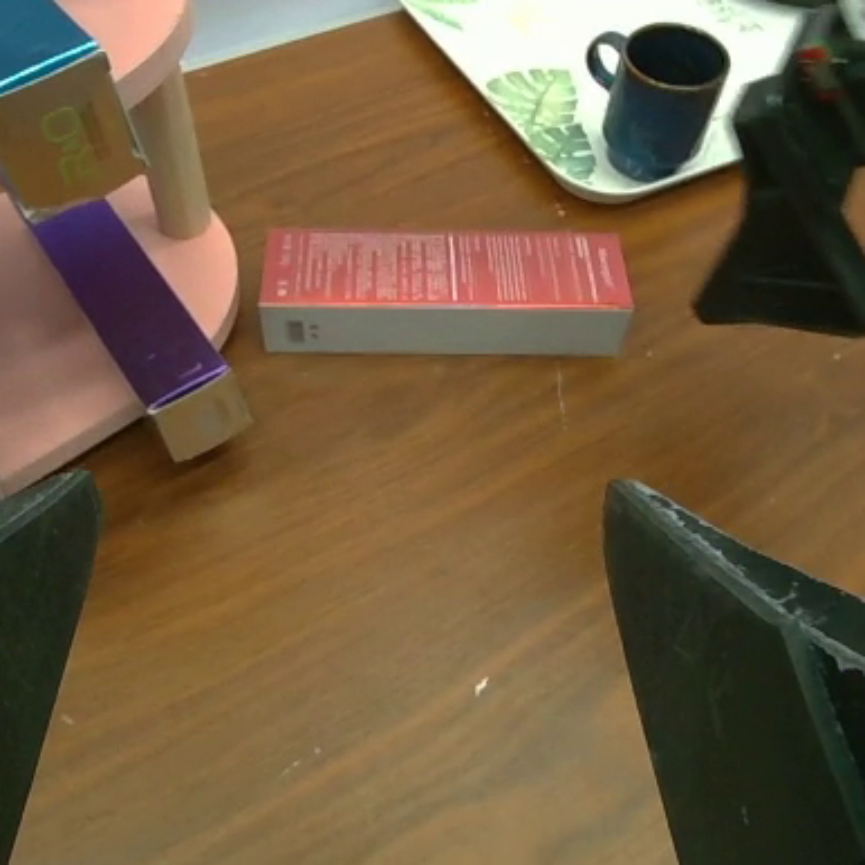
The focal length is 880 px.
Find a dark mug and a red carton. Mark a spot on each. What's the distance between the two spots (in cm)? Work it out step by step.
Dark mug: at (666, 81), depth ≈ 54.8 cm
Red carton: at (343, 290), depth ≈ 45.5 cm
Difference across the image ≈ 24.1 cm
Depth difference = 54.8 − 45.5 = 9.3 cm
Total distance = √(difference across the image² + depth difference²) = √(24.1² + 9.3²) = 25.8 cm
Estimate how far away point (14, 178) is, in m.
0.248
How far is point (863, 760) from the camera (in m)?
0.069
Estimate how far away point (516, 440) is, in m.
0.448
